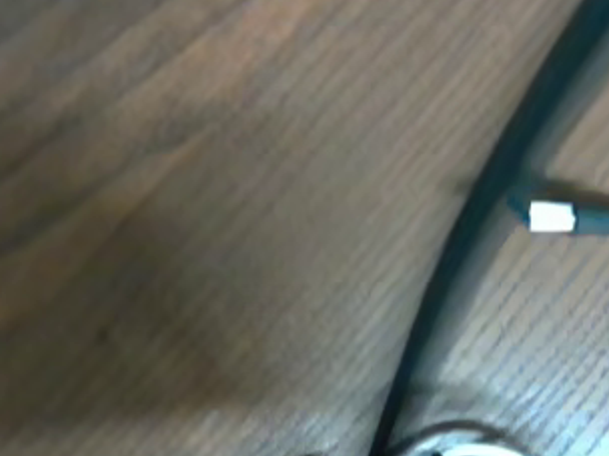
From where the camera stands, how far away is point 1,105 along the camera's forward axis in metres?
0.18

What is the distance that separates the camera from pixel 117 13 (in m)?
0.19

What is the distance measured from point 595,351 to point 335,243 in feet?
0.26

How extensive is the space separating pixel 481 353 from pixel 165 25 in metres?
0.13

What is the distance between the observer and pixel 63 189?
180 millimetres

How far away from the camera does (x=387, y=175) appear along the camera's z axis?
0.18 metres

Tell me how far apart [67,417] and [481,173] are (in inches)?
5.09

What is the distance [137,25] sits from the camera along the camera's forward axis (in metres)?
0.19

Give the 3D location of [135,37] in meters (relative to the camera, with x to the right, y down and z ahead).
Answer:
(-0.046, -0.052, 0.187)

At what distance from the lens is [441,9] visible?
190mm

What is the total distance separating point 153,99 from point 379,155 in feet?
0.21

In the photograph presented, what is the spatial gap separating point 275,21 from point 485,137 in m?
0.07

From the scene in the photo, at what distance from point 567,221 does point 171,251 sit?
0.11 metres

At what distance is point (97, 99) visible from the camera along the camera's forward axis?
0.604 ft

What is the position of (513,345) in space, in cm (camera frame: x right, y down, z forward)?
(5.9, 3.3, 17.6)

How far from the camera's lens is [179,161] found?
18.2 centimetres

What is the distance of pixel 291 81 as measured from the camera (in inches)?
7.33

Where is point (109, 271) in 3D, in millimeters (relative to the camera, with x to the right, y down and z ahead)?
(-51, 12, 177)
